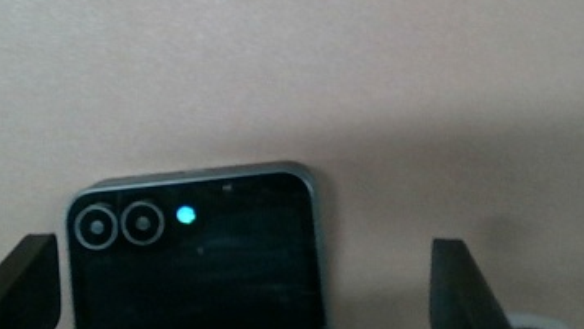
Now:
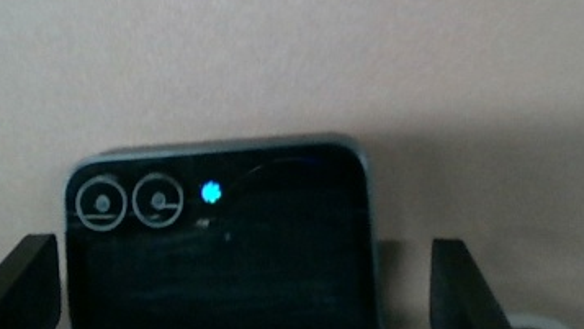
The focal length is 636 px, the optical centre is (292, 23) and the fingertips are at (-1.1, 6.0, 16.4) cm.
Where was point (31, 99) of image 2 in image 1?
[33, 138]
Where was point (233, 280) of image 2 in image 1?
[207, 286]
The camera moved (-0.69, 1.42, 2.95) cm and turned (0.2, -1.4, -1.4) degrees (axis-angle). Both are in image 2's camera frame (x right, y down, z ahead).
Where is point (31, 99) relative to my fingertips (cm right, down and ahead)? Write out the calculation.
Match in image 1: (33, 138)
Lens distortion: small
With the camera's turn undone = (33, 138) rotated by (-0.2, 1.4, 1.4) degrees = (48, 133)
Shift in y = 133 - 99 = 34 px
Pixels from centre = 133 - 23 = 110 px
Depth = (focal length * move down - pixels from centre * move ahead) / shift = (636 * 1.42 - 110 * 2.95) / 34 = (903.12 - 324.5) / 34 = 578.62 / 34 = 17.0 cm
Right of the camera = (x - centre x) * depth / focal length = (31 - 292) * 17.0 / 636 = -7.0 cm
Down from the camera = (y - centre y) * depth / focal length = (99 - 23) * 17.0 / 636 = 2.0 cm
Offset = (right, down, depth) - fingertips = (-7.0, 2.0, 17.0) - (-1.1, 6.0, 16.4) = (-5.9, -4.0, 0.6) cm
Between the fingers? no
